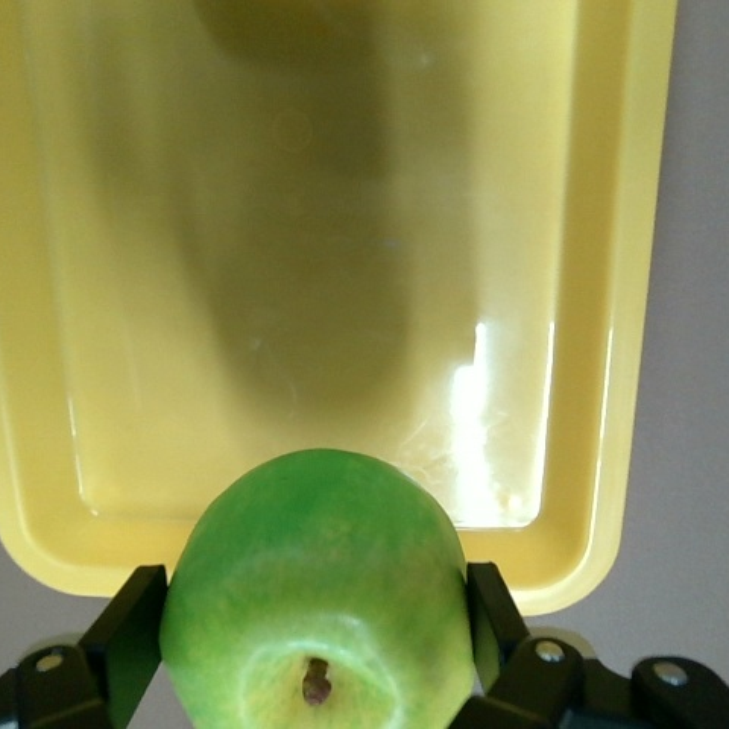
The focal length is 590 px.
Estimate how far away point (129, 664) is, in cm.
12.5
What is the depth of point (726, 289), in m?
0.234
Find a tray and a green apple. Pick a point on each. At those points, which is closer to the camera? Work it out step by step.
Tray: at (255, 228), depth ≈ 24.1 cm
Green apple: at (316, 606), depth ≈ 11.7 cm
Depths: 11.7 < 24.1
Answer: green apple
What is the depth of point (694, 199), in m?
0.227
